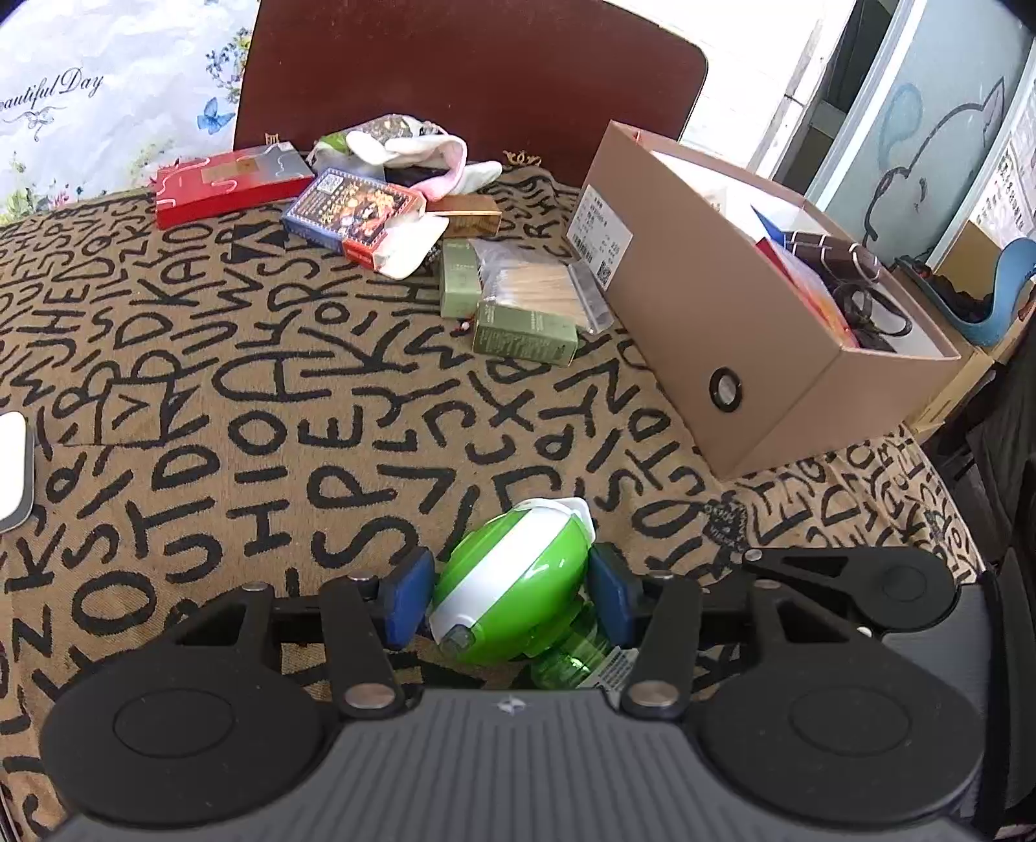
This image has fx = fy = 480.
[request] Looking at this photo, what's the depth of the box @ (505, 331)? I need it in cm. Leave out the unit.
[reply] 27.7
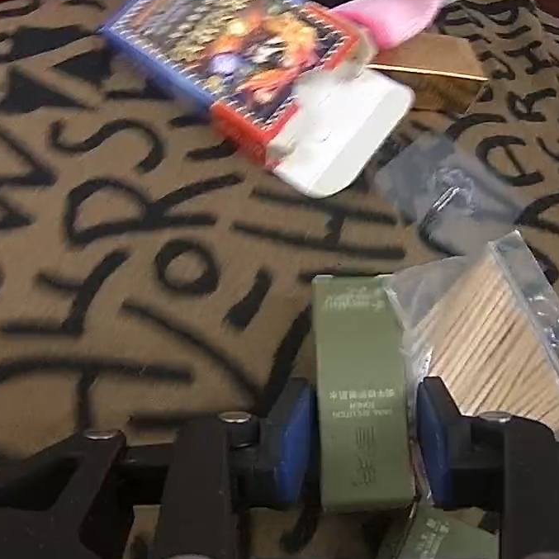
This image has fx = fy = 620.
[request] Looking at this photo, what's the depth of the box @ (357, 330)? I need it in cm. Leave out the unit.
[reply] 15.2
